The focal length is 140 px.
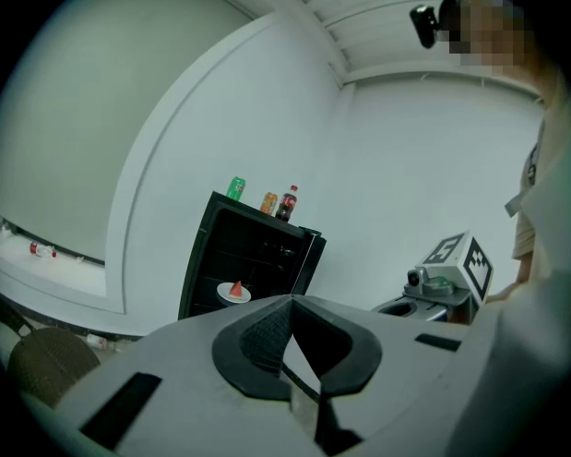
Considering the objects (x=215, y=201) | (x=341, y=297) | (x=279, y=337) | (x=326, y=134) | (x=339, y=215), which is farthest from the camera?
(x=326, y=134)

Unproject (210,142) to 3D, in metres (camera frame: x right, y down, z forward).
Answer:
(-0.365, -0.418, 0.573)

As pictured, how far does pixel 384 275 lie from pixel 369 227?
0.279m

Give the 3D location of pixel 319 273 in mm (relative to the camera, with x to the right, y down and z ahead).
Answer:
(217, 288, 847)

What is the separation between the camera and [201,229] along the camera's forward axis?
345 millimetres

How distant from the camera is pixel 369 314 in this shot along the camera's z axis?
2.64 inches

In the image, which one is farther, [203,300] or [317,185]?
[317,185]

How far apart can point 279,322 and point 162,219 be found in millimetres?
715

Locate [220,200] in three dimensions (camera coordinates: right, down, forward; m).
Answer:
(-0.176, -0.076, 0.358)

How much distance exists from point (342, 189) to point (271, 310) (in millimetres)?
959

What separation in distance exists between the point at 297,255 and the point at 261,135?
71.0 cm

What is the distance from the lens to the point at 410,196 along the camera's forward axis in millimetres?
611

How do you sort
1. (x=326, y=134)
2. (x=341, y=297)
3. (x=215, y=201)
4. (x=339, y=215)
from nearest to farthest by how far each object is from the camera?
(x=215, y=201), (x=341, y=297), (x=339, y=215), (x=326, y=134)

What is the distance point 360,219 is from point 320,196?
344 mm

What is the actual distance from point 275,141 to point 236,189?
0.459m

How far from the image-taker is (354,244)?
759 mm

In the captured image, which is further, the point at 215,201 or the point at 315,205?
the point at 315,205

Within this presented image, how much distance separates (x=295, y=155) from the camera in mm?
933

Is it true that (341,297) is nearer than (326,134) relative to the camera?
Yes

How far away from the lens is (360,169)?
84.4 cm

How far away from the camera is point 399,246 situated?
0.601 m

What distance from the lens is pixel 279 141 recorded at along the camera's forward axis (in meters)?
0.817

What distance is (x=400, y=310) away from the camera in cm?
12.8
